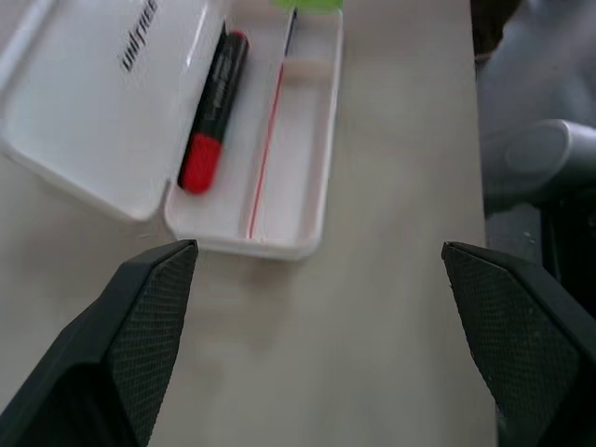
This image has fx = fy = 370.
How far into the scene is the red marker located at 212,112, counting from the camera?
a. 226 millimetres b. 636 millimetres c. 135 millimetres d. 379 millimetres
a
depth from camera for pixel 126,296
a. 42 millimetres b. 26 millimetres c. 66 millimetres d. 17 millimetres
c
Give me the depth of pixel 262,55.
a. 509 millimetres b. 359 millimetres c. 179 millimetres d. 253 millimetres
d
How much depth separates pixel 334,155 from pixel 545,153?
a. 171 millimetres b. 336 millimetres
a
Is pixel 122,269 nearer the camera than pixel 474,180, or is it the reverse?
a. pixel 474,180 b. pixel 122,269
b
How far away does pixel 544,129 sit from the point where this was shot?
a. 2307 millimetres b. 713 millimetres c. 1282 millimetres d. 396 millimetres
d
